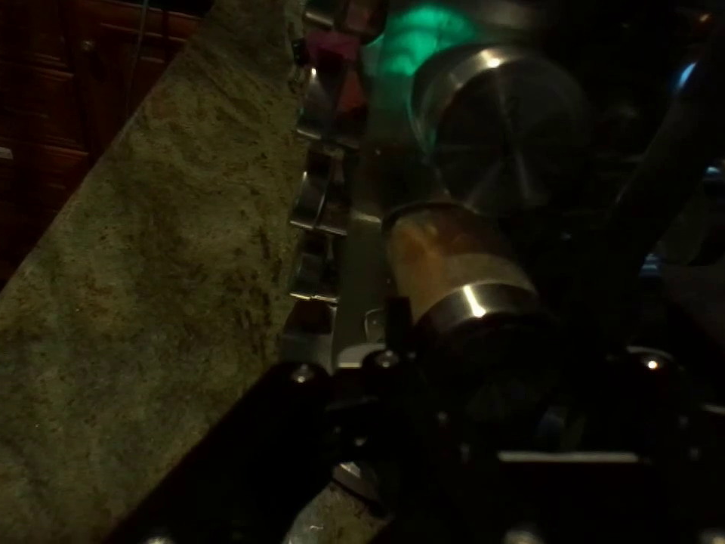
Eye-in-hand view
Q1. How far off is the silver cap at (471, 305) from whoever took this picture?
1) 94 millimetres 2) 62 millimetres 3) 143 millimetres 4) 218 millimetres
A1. 3) 143 millimetres

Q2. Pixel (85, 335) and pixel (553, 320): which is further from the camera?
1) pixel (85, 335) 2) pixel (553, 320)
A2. 1) pixel (85, 335)

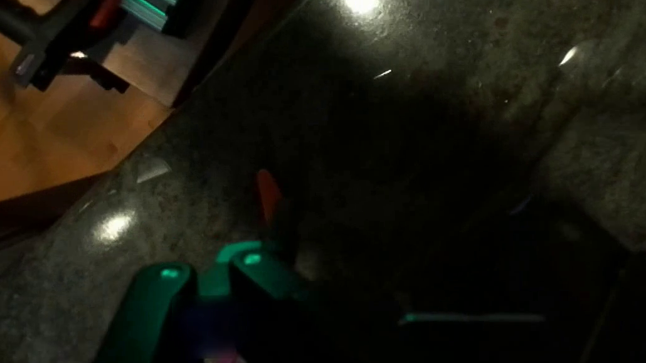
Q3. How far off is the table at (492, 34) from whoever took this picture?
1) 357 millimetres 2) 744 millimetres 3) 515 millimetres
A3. 1) 357 millimetres

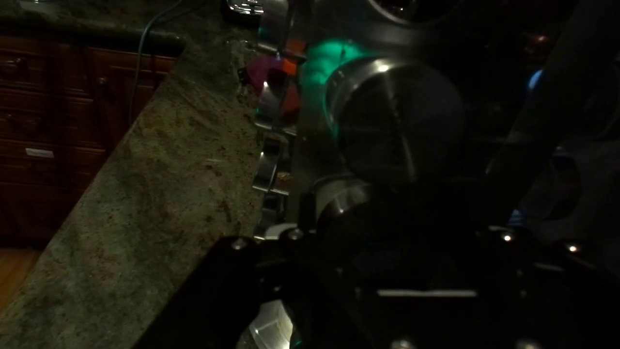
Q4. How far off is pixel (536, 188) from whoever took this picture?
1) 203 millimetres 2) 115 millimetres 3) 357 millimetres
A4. 1) 203 millimetres

